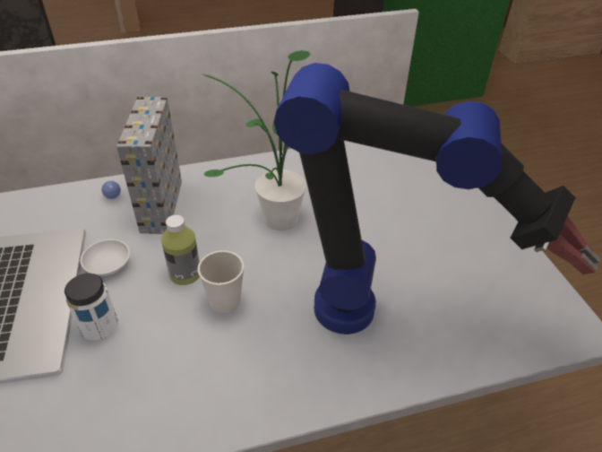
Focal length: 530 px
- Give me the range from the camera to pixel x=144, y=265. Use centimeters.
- 101.2 cm
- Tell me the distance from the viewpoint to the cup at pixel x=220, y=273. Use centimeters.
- 94.3 cm
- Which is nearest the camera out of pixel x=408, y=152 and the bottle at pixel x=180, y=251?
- Pixel x=408, y=152
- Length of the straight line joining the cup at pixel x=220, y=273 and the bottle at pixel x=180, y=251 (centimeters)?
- 8.1 cm
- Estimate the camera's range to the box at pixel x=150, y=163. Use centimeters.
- 95.4 cm
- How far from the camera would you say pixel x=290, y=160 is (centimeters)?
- 126.2 cm
